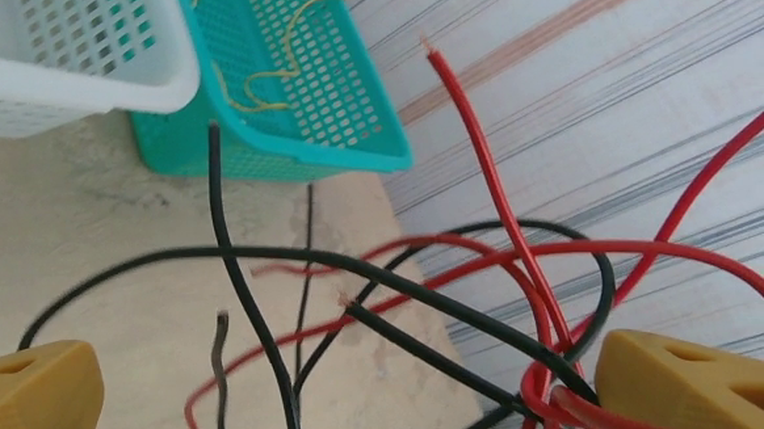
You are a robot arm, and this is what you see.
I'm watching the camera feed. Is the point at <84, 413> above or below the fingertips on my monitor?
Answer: below
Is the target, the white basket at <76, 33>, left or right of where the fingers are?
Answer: left
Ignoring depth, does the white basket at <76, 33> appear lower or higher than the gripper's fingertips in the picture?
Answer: higher
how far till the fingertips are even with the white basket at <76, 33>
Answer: about 9.0 inches
